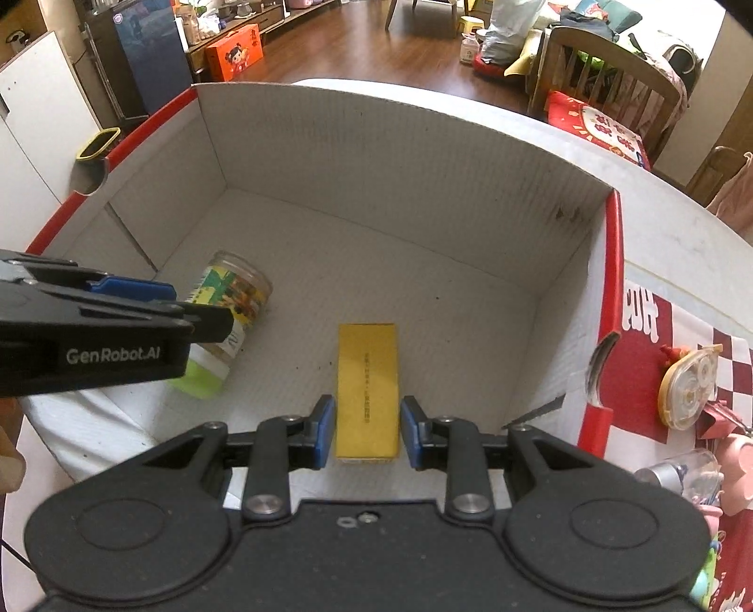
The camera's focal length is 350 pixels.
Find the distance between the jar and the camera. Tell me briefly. Measured from the camera, the jar is 7.1 in away.
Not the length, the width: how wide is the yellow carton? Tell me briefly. The yellow carton has a width of 1.1 in.
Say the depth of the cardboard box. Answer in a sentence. The image puts the cardboard box at a depth of 7.4 in.
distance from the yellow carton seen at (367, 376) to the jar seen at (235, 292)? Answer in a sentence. The real-world distance between the yellow carton and the jar is approximately 3.3 in.
